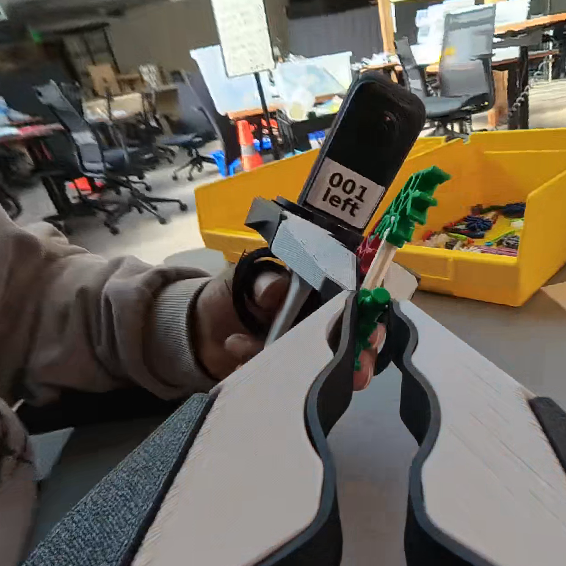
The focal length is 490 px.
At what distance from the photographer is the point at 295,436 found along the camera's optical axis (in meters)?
0.084

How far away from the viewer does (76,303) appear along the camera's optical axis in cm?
39.0

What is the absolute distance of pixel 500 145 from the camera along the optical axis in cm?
64.2

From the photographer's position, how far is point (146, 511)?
0.243 ft

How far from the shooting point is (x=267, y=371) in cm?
10.4

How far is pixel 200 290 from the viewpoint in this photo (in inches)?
13.20

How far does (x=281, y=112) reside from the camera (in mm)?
2810

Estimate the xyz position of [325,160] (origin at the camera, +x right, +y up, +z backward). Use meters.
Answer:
(0.028, 0.068, -0.296)

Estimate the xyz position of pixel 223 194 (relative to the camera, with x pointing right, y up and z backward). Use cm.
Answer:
(-7.0, 11.2, -71.5)

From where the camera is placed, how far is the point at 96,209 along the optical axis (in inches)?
199.14

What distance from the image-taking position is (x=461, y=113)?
11.654ft
